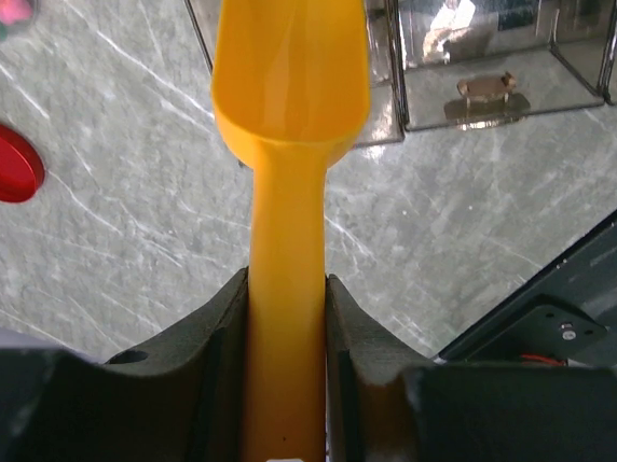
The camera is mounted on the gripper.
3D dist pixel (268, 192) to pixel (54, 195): 11 inches
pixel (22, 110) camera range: 11 inches
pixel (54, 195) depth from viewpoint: 13 inches
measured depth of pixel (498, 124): 10 inches
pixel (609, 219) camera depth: 11 inches
